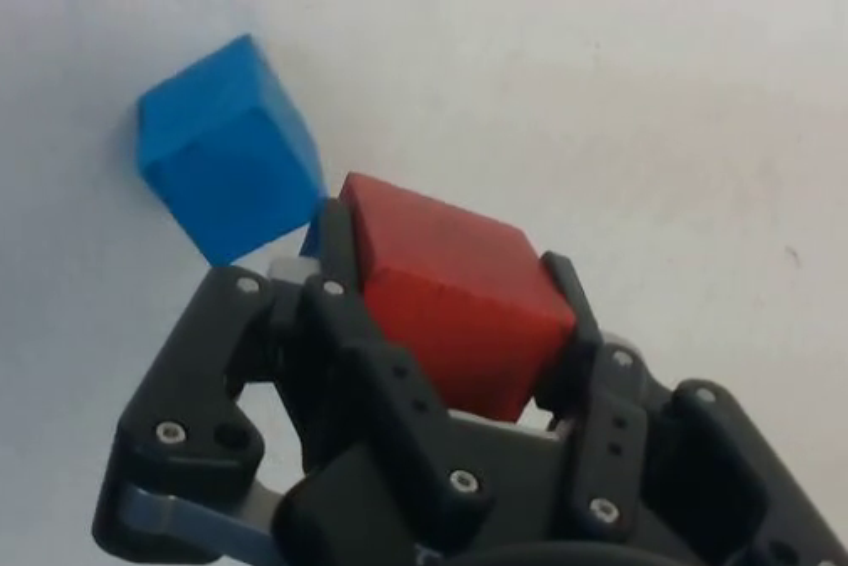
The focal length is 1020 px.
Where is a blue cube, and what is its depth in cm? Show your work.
Position in the image: (227, 153)
Edges: (179, 74), (276, 237)
Size in the image = sqrt((276 - 179)**2 + (237 - 74)**2) = 190 px
Physical size ~ 6.8 cm
Distance from the camera = focal length * physical size / size in the image = 1020 * 6.8 / 190 = 36.5 cm
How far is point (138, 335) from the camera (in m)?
0.455
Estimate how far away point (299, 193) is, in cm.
35.2
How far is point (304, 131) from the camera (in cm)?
38.1
